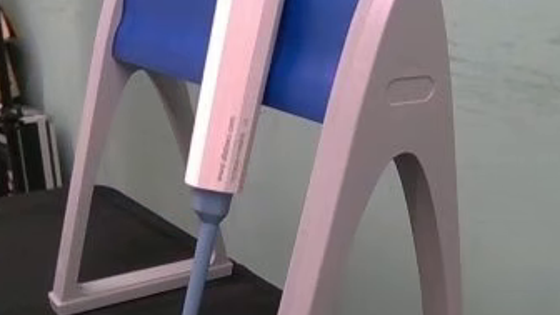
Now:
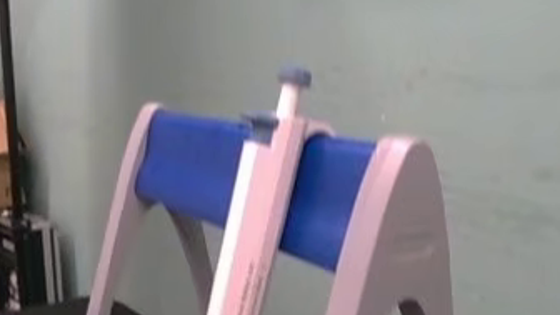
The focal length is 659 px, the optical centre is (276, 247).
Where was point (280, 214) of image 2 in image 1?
[263, 60]
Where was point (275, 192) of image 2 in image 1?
[257, 34]
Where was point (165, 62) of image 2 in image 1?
out of view
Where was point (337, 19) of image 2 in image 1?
out of view
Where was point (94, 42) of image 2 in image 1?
out of view
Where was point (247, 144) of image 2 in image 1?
out of view
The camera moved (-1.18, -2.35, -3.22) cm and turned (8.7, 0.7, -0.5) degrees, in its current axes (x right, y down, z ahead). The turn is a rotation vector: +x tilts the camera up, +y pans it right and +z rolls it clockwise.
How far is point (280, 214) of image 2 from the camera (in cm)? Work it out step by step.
Match in image 1: (263, 60)
Lens distortion: small
Without the rotation = (263, 60) rotated by (-8.7, -0.7, 0.5) degrees = (257, 164)
Disparity in y = 164 − 214 = -50 px
Pixels from centre = 164 − 247 = -83 px
Depth = (focal length × move down − pixels from centre × move ahead) ÷ disparity = (659 × (-2.35) − (-83) × (-3.22)) ÷ (-50) = (-1548.65 − 267.26) ÷ (-50) = -1815.91 ÷ (-50) = 36.3 cm
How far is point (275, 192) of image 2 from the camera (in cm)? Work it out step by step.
Match in image 1: (257, 34)
Lens distortion: small
Without the rotation = (257, 34) rotated by (-8.7, -0.7, 0.5) degrees = (251, 140)
Disparity in y = 140 − 192 = -52 px
Pixels from centre = 140 − 247 = -107 px
Depth = (focal length × move down − pixels from centre × move ahead) ÷ disparity = (659 × (-2.35) − (-107) × (-3.22)) ÷ (-52) = (-1548.65 − 344.54) ÷ (-52) = -1893.19 ÷ (-52) = 36.4 cm
